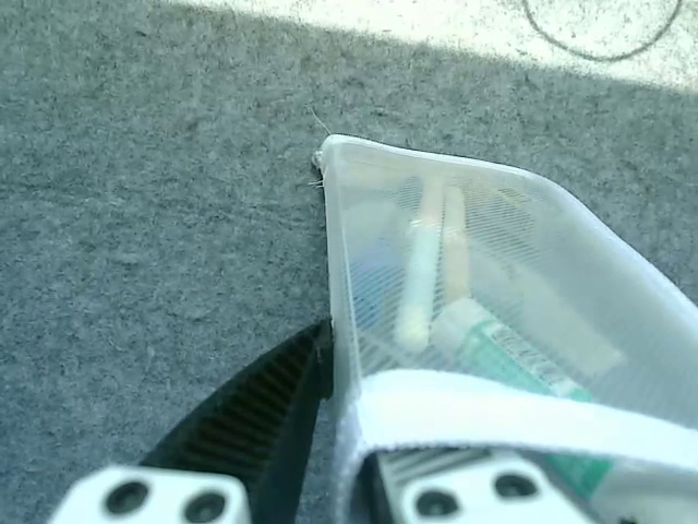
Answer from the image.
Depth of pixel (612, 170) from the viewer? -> 281 millimetres
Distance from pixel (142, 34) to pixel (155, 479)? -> 259 millimetres
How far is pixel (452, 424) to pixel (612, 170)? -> 243 millimetres
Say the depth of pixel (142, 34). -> 267 millimetres
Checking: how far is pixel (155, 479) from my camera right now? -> 77 millimetres
